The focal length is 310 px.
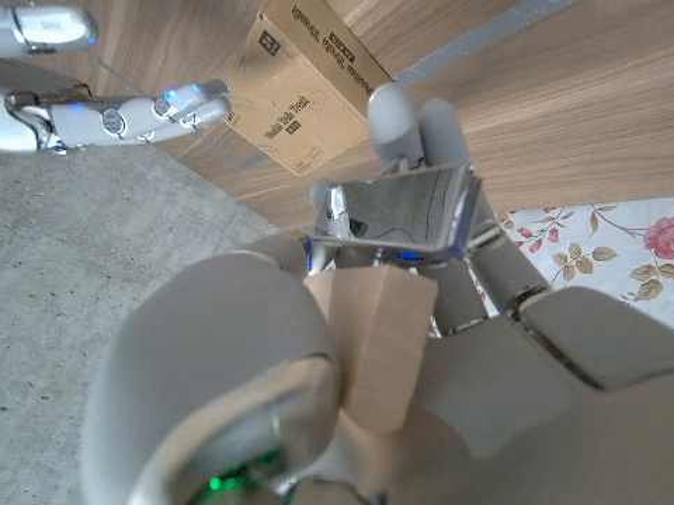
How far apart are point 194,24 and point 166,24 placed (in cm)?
5.1

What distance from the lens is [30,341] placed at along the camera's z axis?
730mm

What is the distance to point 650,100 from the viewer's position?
0.840 ft

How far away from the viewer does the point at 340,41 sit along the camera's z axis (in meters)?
0.325

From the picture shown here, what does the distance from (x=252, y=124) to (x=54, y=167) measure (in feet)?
1.893

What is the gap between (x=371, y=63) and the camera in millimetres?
345

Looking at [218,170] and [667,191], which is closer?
[667,191]

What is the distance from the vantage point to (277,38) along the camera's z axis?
301 mm

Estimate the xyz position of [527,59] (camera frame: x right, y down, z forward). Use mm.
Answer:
(179, -167, 277)

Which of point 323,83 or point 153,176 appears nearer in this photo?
point 323,83

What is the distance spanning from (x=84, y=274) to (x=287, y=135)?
2.091ft

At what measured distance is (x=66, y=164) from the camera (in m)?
0.767

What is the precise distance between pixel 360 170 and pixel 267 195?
360 millimetres

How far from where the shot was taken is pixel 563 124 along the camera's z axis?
0.314 m

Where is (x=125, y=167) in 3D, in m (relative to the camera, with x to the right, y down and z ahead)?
(-0.502, -0.187, 0.828)

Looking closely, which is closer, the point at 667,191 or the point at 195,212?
the point at 667,191

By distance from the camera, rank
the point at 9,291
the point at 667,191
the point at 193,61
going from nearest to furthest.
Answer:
1. the point at 667,191
2. the point at 193,61
3. the point at 9,291

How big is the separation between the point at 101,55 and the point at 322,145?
0.446 metres

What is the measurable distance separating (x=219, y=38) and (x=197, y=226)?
0.574 meters

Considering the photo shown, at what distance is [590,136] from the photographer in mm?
313

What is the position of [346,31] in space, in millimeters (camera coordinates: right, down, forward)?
(12, -211, 330)

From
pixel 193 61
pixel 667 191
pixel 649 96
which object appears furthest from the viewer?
pixel 193 61

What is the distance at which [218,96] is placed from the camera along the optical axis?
234 millimetres
